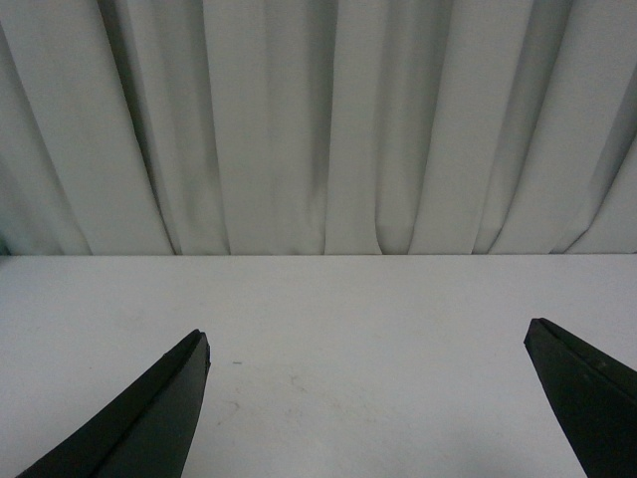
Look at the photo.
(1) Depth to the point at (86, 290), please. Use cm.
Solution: 56.2
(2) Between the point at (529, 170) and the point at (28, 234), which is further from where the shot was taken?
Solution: point at (28, 234)
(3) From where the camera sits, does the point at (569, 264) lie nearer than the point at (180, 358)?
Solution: no
